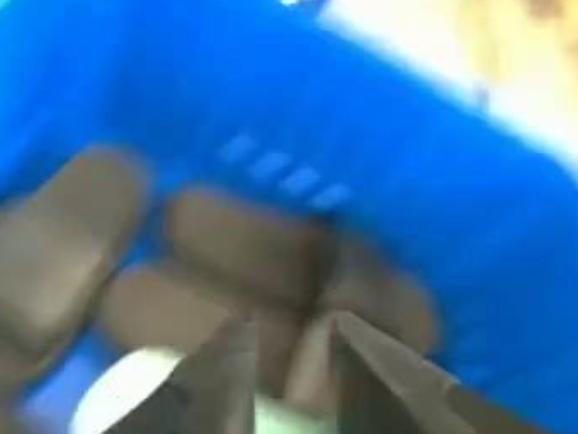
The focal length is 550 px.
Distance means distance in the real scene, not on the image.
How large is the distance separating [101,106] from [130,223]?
0.133 m

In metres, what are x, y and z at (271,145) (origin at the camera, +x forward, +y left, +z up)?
(0.489, 0.016, 0.062)

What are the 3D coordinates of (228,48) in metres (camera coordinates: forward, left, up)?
(0.434, 0.047, 0.130)

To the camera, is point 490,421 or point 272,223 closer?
point 490,421

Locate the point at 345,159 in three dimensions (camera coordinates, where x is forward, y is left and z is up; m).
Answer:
(0.484, -0.048, 0.049)

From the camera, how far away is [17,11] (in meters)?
0.296

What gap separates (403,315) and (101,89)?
322 millimetres

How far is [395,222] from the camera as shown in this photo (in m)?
0.515

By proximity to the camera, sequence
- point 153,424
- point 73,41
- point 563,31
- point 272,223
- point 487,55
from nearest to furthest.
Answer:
point 153,424, point 73,41, point 272,223, point 487,55, point 563,31

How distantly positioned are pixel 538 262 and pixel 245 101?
0.269 metres

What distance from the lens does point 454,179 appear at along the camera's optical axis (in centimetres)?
47.3

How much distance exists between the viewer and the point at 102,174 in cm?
41.9

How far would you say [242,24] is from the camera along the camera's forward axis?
417mm

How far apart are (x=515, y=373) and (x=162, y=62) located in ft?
1.189

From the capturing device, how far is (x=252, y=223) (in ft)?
1.552

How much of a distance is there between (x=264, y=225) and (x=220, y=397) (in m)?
0.410

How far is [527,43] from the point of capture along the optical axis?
3.594 m

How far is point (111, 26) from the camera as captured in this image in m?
0.426

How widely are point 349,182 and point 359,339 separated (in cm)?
41.4

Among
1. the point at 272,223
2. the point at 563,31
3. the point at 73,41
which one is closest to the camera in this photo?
the point at 73,41

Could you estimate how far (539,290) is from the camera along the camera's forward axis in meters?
0.438

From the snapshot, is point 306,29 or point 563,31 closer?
point 306,29

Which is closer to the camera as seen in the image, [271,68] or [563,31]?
[271,68]
